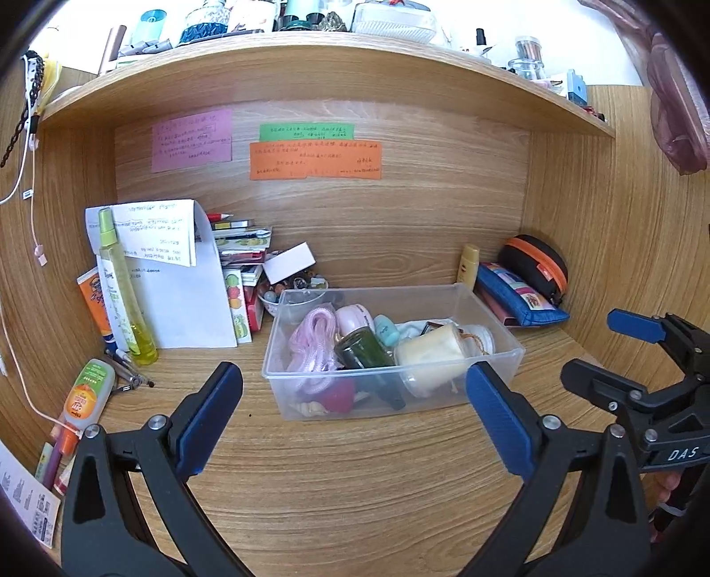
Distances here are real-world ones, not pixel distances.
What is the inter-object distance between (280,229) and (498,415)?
41.2cm

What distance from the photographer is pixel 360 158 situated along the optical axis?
1.310 ft

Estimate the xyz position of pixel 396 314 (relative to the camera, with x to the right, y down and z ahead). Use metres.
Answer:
(0.060, 0.040, 0.387)

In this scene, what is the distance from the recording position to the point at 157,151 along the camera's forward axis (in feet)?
1.040

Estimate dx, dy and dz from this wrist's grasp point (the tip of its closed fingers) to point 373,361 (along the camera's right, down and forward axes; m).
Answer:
(0.018, 0.034, 0.114)

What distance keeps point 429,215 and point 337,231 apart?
0.168 meters

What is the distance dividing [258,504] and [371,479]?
10.1 cm

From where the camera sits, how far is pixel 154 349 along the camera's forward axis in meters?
0.305

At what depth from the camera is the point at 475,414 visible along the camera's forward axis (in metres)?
0.256

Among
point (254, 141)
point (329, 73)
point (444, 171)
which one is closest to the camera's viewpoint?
point (329, 73)

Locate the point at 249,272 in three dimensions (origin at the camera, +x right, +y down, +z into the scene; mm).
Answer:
(-139, -18, 342)

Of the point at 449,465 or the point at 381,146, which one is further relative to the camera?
the point at 381,146

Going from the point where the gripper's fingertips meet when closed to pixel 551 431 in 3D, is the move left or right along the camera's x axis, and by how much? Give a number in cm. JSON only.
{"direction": "right", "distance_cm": 5.8}

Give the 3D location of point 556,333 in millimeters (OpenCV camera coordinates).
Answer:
(360, 84, 384)

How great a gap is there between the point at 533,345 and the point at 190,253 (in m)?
0.485

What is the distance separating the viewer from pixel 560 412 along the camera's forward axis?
234 mm

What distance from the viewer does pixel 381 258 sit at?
0.481m

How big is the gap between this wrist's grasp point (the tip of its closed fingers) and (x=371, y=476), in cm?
14.8

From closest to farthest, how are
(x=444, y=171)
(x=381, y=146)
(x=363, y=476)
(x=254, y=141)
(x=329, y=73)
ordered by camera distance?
(x=363, y=476)
(x=329, y=73)
(x=254, y=141)
(x=381, y=146)
(x=444, y=171)

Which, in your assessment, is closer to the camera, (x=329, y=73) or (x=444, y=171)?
(x=329, y=73)

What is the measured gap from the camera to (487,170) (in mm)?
441

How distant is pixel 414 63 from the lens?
20.3 cm

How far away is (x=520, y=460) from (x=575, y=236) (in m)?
0.467

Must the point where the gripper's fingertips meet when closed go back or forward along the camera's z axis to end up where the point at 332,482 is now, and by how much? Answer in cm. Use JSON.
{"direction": "forward", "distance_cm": 6.0}

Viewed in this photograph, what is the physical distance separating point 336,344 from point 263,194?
265 mm

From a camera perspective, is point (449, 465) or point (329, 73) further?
point (329, 73)

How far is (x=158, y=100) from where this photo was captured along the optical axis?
0.730 feet
